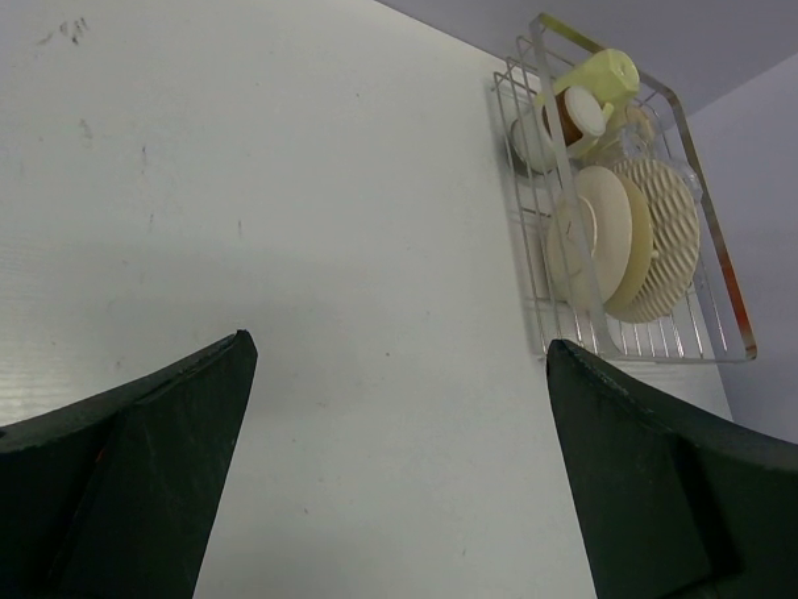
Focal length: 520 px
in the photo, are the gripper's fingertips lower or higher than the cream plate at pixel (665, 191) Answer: lower
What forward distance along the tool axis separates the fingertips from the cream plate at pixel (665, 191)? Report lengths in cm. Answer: 31.2 cm
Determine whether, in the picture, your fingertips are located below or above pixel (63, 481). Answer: above
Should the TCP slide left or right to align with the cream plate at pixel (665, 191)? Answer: right
